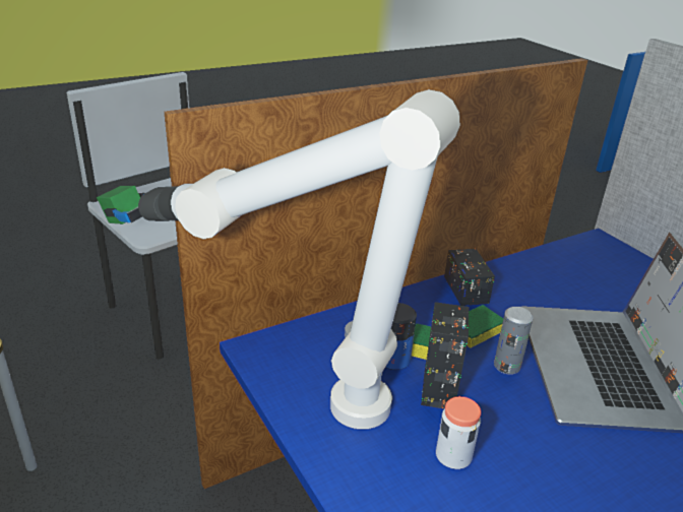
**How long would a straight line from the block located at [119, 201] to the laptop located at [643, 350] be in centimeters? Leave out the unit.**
109

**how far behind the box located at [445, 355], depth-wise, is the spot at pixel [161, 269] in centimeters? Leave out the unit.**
162

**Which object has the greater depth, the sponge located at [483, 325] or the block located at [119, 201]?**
sponge

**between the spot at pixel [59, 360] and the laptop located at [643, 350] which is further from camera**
spot at pixel [59, 360]

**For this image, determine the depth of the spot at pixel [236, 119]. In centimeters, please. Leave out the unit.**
131

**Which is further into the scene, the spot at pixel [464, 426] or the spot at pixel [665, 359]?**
spot at pixel [665, 359]

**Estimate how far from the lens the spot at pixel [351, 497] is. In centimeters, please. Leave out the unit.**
101

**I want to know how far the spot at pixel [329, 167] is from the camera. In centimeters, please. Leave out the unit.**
91

